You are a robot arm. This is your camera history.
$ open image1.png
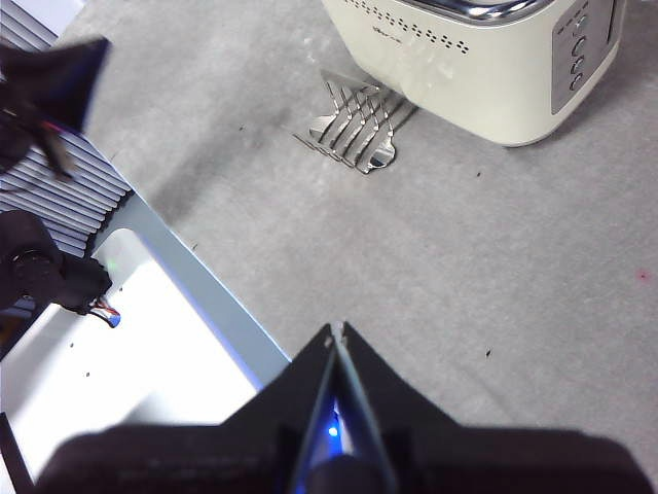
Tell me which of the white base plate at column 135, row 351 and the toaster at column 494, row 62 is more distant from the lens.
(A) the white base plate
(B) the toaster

A

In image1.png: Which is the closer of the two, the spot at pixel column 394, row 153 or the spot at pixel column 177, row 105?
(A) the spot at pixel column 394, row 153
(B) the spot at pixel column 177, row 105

A

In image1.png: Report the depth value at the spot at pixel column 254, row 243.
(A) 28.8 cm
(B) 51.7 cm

B

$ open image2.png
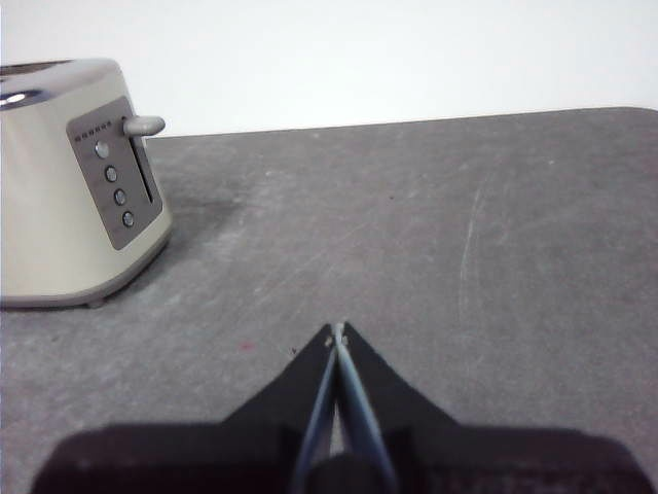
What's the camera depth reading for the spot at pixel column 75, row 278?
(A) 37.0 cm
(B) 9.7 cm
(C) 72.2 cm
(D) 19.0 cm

A

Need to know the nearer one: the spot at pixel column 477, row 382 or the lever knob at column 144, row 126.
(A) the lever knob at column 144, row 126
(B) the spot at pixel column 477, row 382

B

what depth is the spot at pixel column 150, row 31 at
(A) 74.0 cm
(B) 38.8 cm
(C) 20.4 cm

A

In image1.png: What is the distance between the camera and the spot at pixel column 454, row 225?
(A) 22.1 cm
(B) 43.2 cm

B

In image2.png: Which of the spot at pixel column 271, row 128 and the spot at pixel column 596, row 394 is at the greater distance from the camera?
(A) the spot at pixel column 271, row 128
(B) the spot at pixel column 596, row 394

A

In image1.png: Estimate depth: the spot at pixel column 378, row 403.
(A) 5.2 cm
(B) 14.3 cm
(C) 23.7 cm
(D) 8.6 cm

D

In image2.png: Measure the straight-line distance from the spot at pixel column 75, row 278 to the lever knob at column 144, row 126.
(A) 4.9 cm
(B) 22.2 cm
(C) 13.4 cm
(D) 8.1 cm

C

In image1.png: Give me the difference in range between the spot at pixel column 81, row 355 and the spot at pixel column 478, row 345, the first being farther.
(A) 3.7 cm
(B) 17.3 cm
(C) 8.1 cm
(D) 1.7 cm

B

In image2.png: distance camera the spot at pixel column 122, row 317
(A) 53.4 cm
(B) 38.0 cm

B

